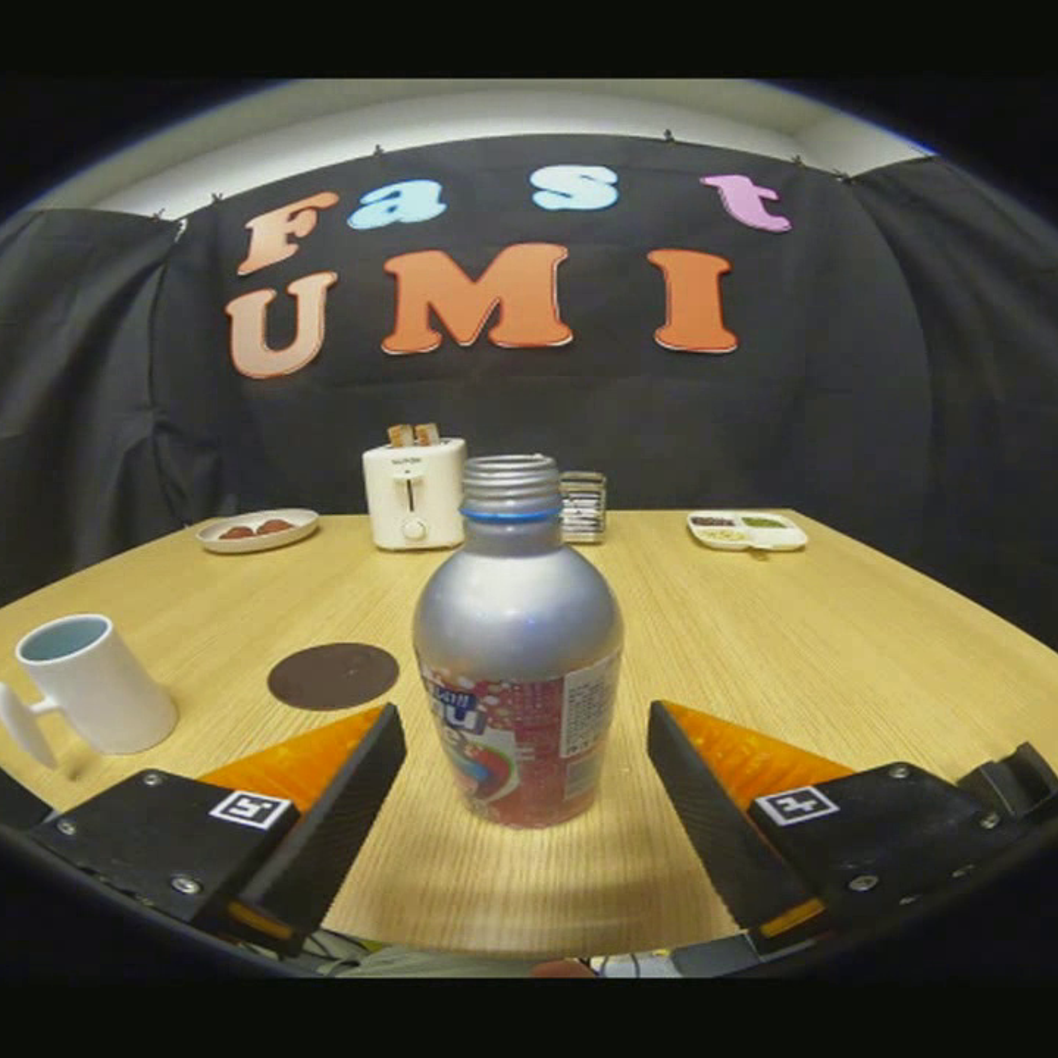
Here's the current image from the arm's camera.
Say which is more distant from the camera: the wooden table at (808, 648) or the white divided dish at (748, 531).
Answer:
white divided dish
between the bottle at (519, 648) and the small dark rack at (585, 507) which is further from camera
Answer:
small dark rack
Between the bottle at (519, 648) and the small plate at (257, 531), how far is it in mm? Roughly is fine. Number only.
Answer:
762
Which has the larger depth value, the small plate at (257, 531) or the dark round coaster at (334, 675)?
Answer:
small plate
